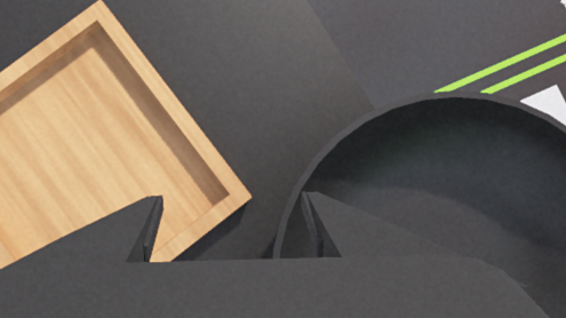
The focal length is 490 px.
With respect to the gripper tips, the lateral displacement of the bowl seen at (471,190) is 12.5 cm right.
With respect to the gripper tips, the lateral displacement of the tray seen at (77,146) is 8.1 cm left.
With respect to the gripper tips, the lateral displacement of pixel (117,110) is 6.0 cm left.
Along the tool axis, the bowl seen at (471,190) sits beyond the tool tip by 8.5 cm.
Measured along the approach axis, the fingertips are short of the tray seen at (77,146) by 9.7 cm.
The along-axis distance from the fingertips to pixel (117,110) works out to 10.4 cm.
